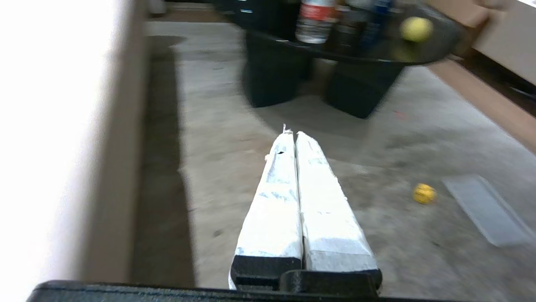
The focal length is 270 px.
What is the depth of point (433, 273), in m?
0.772
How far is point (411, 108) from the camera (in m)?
1.345
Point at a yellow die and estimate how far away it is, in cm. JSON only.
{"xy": [425, 193], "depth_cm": 91.0}
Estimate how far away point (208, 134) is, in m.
1.042
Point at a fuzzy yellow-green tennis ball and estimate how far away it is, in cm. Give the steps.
Pixel: (417, 26)
Opposite edges: (401, 27), (432, 32)
Size in pixels = √((432 − 401)² + (32 − 27)²) = 31 px
Actual size ≈ 8.8 cm
Distance from the camera = focal length × actual size / size in pixels = 270 × 8.8 / 31 = 76.6 cm
